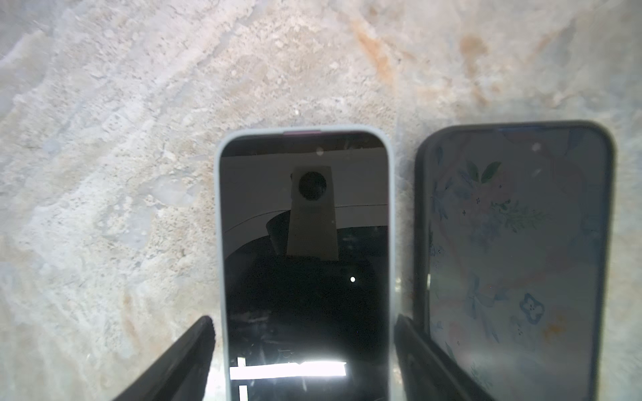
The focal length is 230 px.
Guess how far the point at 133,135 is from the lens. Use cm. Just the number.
10.5

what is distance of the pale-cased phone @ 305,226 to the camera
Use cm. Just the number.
9.3

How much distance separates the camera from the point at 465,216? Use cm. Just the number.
9.0

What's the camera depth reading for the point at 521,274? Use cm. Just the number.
9.1

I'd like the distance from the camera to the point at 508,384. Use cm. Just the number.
9.5

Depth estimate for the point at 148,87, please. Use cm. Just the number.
10.3

